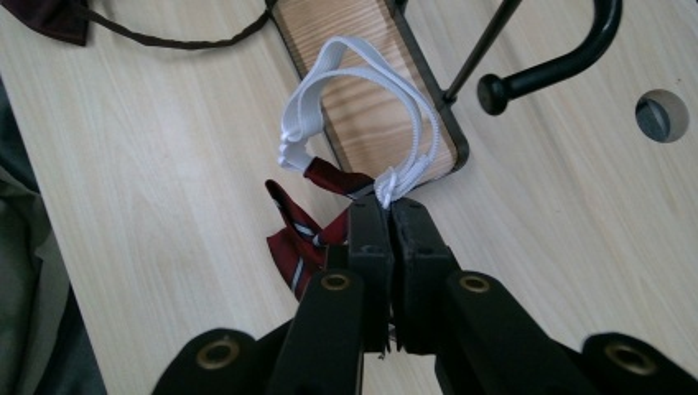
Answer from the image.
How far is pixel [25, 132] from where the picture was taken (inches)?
It's about 11.5 inches away.
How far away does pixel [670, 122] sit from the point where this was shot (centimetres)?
Estimated at 33.8 centimetres.
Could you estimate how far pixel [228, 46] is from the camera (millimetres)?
308 millimetres from the camera.
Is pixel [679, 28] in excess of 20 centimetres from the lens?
yes
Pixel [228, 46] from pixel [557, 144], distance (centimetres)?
approx 29.9 centimetres
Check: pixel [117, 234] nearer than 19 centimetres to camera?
no
